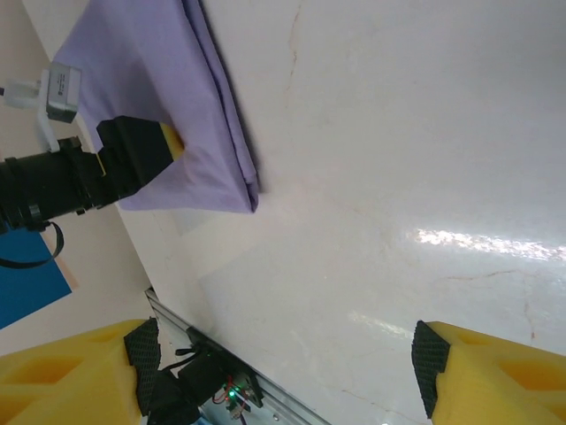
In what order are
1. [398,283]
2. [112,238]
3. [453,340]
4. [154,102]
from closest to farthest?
[453,340], [398,283], [154,102], [112,238]

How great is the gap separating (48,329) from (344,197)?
0.71 metres

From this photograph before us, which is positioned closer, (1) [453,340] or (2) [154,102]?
(1) [453,340]

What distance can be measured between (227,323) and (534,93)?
0.43m

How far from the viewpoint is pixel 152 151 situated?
0.29 metres

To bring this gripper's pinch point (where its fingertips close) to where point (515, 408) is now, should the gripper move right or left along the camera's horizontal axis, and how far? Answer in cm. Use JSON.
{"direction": "right", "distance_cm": 3.6}

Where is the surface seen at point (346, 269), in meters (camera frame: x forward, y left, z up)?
(0.243, -0.045, -0.040)

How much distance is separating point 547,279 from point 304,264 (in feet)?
0.53

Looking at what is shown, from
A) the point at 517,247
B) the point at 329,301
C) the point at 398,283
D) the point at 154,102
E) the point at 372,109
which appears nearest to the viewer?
the point at 517,247

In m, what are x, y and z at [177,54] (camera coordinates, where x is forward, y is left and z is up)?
(0.266, 0.080, 0.122)

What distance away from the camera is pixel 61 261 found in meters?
0.68

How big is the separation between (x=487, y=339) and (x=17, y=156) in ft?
2.52

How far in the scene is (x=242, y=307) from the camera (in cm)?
40.9

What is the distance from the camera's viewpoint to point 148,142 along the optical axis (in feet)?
0.95

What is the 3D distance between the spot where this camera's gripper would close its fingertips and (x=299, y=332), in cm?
25.2

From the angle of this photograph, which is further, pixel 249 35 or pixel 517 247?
pixel 249 35

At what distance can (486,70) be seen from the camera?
0.435 feet

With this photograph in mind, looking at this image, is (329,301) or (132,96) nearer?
(329,301)

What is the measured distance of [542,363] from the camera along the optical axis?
6.8 centimetres

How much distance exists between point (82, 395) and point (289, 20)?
0.19 m

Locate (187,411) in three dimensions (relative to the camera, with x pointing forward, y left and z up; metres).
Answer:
(0.488, 0.132, -0.281)

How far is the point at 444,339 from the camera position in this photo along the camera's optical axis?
77mm

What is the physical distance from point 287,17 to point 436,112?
0.10 m

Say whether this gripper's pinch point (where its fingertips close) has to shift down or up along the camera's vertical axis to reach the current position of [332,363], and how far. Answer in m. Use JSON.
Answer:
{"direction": "down", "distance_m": 0.102}

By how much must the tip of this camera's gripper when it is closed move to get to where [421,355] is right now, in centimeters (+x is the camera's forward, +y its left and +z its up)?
(-0.5, -3.5, -0.3)

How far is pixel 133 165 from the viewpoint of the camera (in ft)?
0.93

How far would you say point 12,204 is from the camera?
26.4cm
